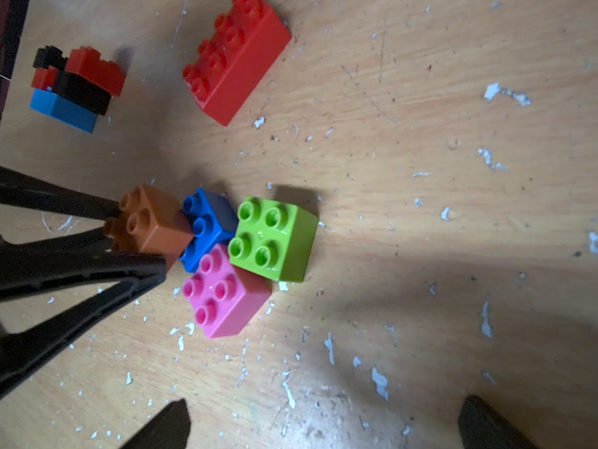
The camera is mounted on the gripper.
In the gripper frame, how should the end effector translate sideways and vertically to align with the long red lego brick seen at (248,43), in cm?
left by 3.8 / up by 11.3
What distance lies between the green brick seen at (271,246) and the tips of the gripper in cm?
6.3
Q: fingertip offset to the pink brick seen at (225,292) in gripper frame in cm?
left by 4.3 / up by 1.2 / forward by 4.9
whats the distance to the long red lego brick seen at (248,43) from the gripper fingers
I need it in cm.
17.1
